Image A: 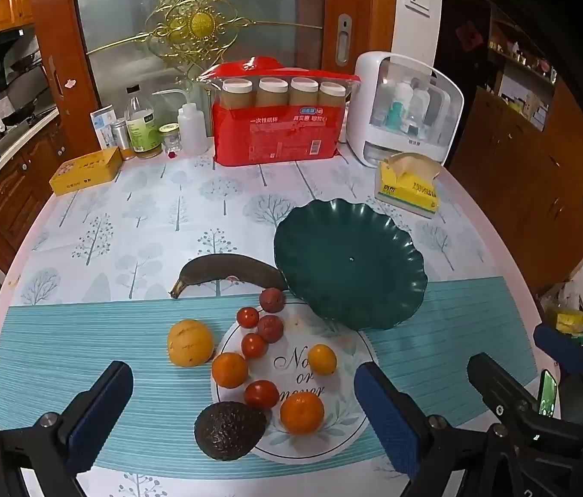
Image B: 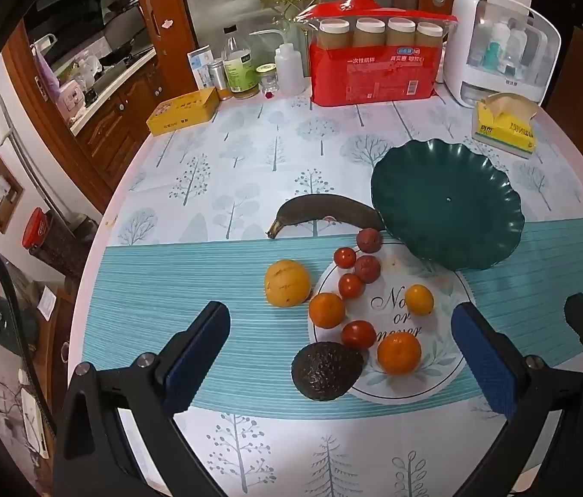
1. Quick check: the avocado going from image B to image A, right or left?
Left.
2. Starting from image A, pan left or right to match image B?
Left.
